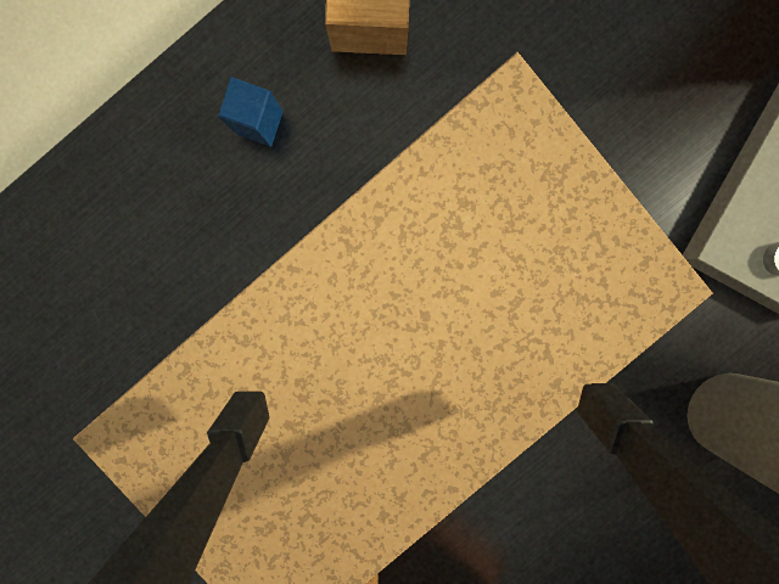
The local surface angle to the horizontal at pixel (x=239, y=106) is 0 degrees.
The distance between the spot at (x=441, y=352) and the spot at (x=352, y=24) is 20.0 centimeters.
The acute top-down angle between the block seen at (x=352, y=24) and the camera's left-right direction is 2 degrees.
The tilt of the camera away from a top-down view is 2 degrees.
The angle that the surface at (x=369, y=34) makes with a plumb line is 0 degrees.
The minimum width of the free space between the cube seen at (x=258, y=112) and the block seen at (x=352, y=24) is 5.2 centimeters.
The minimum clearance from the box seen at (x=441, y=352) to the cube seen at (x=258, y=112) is 8.6 centimeters.
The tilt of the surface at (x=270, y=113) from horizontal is 90 degrees.
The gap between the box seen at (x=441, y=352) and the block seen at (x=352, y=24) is 7.3 centimeters.
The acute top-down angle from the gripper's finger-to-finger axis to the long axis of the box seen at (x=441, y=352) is 39 degrees.
